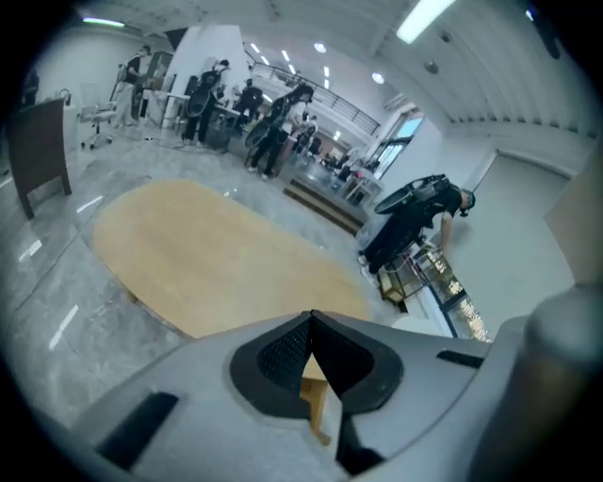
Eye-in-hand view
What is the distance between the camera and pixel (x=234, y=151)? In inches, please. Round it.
92 inches.
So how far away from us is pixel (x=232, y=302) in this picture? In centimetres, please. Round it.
30 centimetres.
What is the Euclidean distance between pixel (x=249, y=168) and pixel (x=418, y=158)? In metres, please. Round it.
3.30 metres.
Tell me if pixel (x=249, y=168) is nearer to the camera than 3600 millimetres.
Yes.
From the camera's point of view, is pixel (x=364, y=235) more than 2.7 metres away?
No.
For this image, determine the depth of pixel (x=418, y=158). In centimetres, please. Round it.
227 centimetres.
